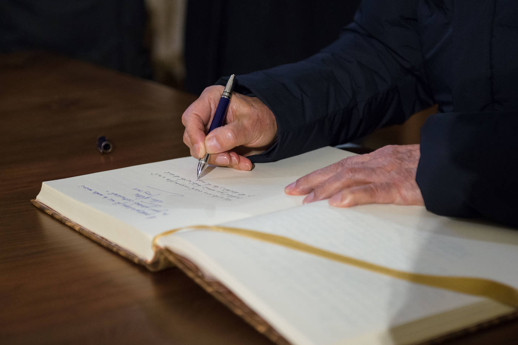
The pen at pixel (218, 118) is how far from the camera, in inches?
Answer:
Roughly 34.1 in.
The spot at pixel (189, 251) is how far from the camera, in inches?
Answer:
Roughly 24.4 in.
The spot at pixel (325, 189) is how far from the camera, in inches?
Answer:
Roughly 28.9 in.
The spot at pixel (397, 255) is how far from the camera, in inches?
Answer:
Roughly 24.7 in.
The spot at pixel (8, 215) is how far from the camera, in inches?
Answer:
Roughly 30.1 in.
